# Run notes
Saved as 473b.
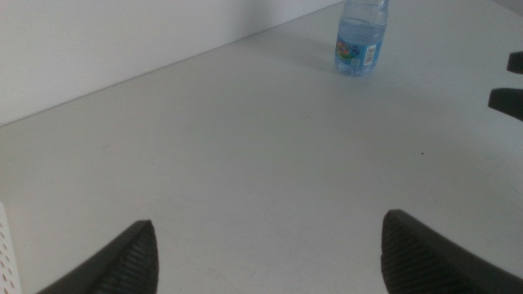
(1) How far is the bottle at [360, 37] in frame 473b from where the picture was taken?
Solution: around 52.4 centimetres
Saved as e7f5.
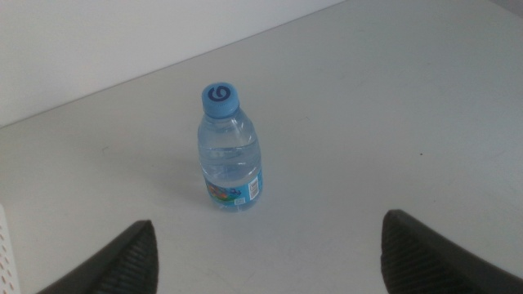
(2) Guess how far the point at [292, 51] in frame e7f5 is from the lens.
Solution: around 63.0 centimetres
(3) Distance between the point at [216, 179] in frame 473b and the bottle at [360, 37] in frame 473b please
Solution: around 28.3 centimetres
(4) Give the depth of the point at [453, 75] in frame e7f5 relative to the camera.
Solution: around 56.9 centimetres
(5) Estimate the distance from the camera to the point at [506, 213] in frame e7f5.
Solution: around 41.9 centimetres
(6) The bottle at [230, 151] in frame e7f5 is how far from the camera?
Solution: around 36.0 centimetres
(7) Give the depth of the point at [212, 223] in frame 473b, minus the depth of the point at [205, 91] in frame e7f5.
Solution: 9.6 centimetres
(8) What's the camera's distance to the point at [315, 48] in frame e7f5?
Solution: around 63.0 centimetres
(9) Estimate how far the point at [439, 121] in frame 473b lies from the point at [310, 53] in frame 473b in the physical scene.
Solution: around 23.3 centimetres
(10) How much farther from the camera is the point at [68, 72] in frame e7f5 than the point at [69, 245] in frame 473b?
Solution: 11.8 centimetres
